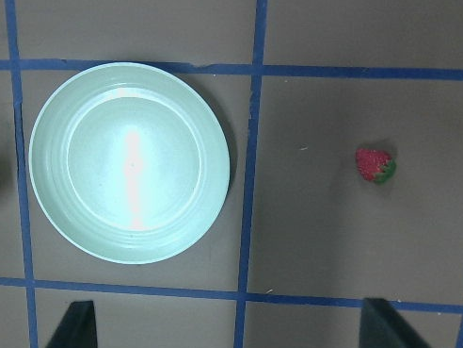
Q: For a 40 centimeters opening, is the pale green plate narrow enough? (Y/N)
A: Y
